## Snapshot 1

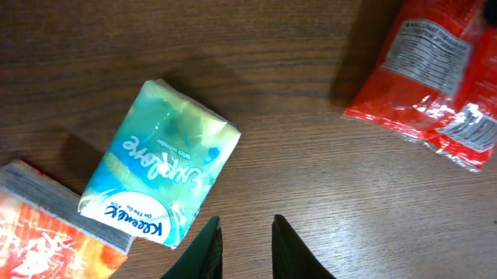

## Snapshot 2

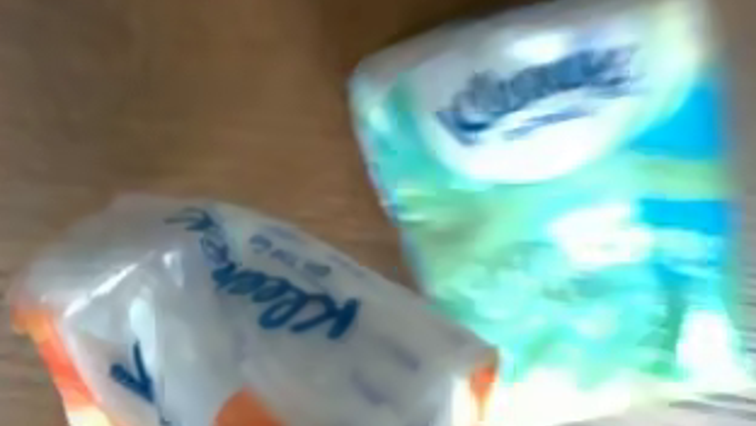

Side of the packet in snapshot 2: right.
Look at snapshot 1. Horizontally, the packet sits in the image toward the right.
